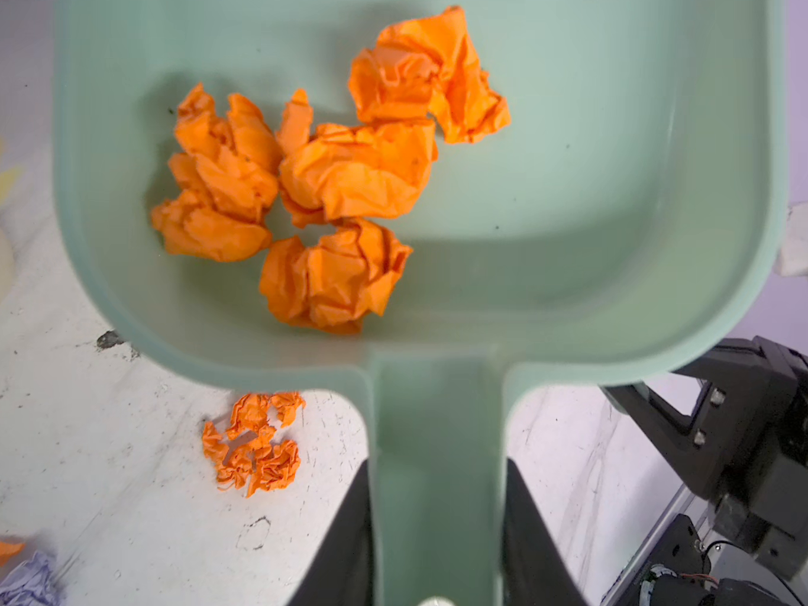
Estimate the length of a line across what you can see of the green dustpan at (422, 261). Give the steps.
Actual size ≈ 12.3 cm
Opposite edges: (73, 261), (771, 261)
Size in pixels = 771 − 73 = 698 px
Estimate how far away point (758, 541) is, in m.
0.163
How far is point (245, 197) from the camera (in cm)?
8.9
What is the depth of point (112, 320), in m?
0.068
